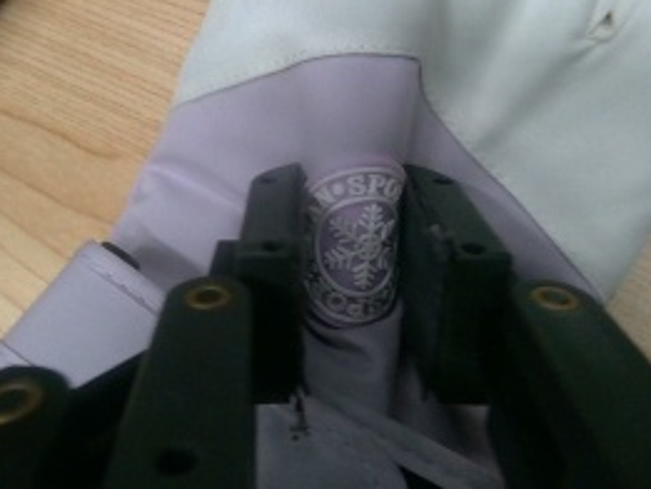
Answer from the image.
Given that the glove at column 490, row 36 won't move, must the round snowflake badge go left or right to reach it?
Right
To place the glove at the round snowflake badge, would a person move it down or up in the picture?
Down
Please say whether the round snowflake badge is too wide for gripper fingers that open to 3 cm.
No
